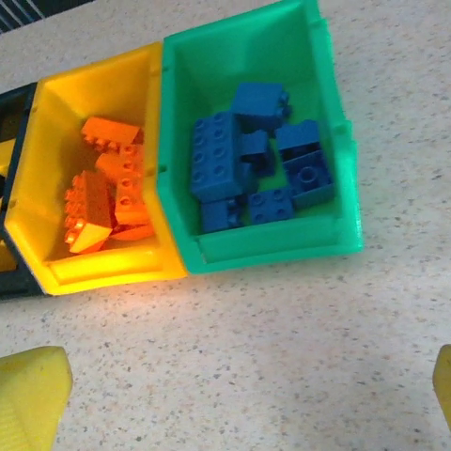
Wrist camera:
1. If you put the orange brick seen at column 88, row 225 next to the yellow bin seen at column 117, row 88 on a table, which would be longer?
The yellow bin
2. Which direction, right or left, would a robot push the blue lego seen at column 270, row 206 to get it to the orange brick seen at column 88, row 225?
Left
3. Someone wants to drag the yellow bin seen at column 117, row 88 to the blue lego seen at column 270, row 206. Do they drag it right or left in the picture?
Right
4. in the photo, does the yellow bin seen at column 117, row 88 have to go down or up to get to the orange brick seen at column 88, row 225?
Down
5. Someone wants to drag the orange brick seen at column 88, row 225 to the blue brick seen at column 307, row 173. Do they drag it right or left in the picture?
Right
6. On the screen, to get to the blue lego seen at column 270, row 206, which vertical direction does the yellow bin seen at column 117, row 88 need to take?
Down
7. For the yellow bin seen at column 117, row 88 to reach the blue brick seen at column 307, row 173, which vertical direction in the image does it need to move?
Down
